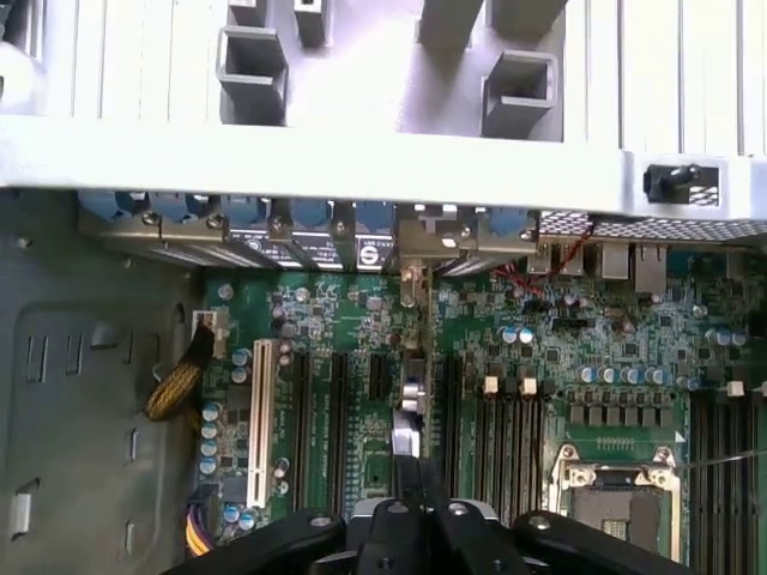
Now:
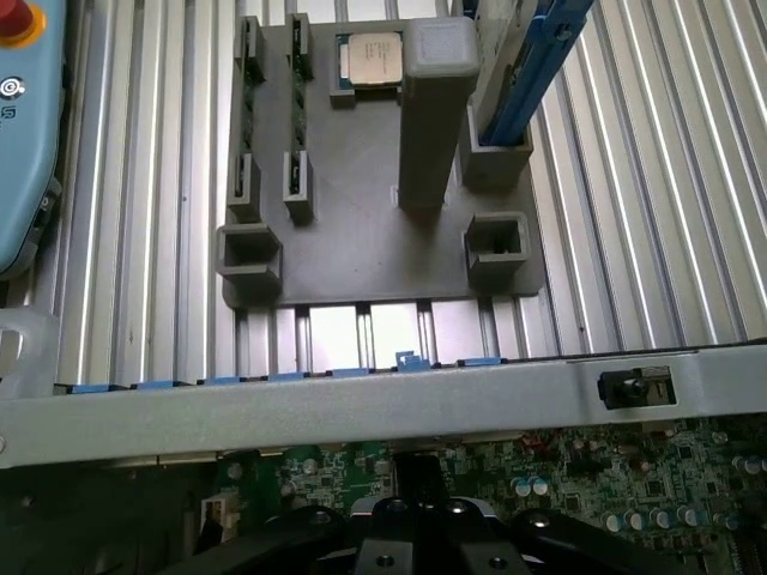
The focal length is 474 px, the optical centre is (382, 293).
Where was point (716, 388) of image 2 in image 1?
[762, 194]
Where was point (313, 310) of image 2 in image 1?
hidden
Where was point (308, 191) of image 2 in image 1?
[322, 4]
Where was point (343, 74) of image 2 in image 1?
out of view
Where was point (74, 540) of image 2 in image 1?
[72, 304]
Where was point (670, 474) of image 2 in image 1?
[647, 339]
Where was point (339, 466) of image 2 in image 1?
[332, 298]
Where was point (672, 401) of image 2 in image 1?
[715, 204]
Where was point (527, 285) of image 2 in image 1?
hidden
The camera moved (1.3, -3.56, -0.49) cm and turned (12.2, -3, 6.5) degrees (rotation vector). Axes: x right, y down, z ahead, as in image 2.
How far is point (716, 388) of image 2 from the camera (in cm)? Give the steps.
In image 1: (762, 194)
Lens distortion: small
Without the rotation = (762, 194) rotated by (-12.2, 3, -6.5) degrees = (783, 250)
Disparity in y = 250 - 388 = -138 px
Pixels from centre = 250 - 293 = -43 px
Depth = (focal length * move down - pixels from centre * move ahead) / disparity = (474 * (-3.56) - (-43) * (-0.49)) / (-138) = (-1687.44 - 21.07) / (-138) = -1708.51 / (-138) = 12.4 cm
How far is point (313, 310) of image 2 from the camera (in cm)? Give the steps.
In image 1: hidden, so can't triangulate
Depth by eye: about 30.6 cm
